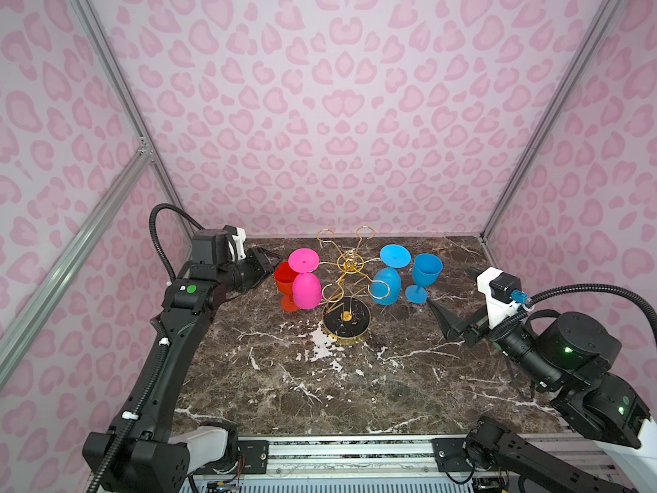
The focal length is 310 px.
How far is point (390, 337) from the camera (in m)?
0.954
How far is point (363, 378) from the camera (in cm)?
87.4
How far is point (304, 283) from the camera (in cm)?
80.7
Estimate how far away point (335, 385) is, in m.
0.863
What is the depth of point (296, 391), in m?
0.855
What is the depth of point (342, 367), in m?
0.892
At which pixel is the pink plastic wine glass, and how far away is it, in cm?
(306, 295), 86.6 cm
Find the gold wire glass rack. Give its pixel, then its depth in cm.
(345, 316), 97.4 cm
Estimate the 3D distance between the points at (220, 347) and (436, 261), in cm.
71.1
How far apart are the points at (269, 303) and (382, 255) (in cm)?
45.6
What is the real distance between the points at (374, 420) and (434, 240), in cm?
72.0
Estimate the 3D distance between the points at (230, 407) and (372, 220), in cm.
80.7
